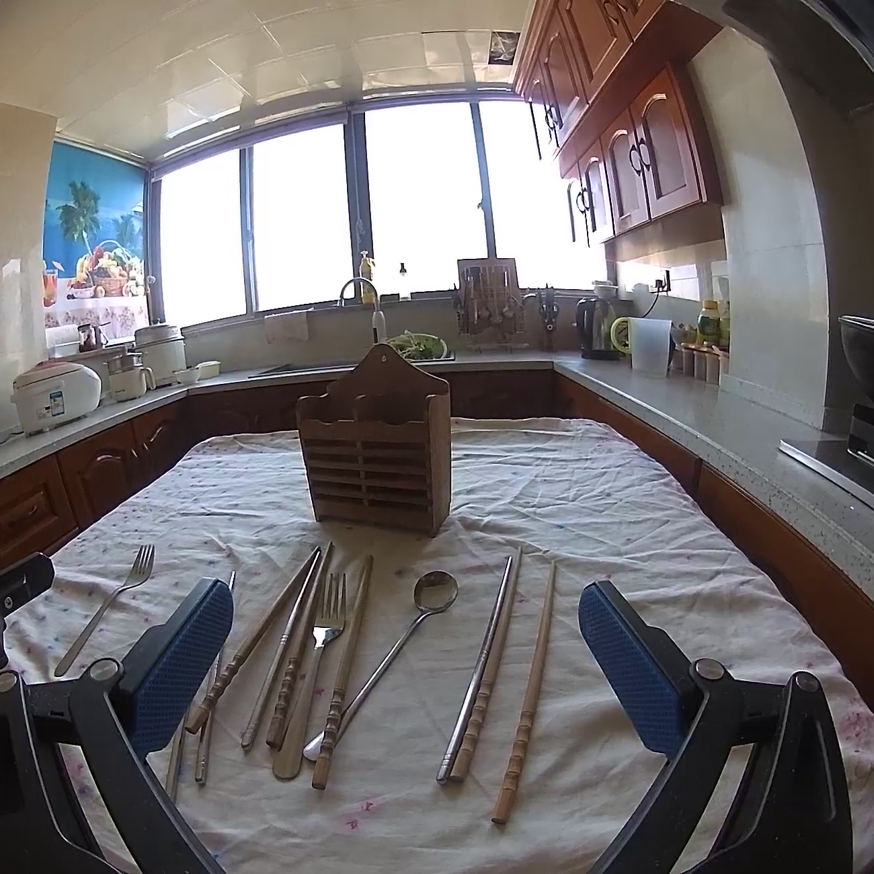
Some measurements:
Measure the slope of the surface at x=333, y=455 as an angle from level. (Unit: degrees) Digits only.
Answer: 89
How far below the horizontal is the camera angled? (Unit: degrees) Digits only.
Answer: 17
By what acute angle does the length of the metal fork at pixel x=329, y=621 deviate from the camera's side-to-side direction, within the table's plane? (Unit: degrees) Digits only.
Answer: 87
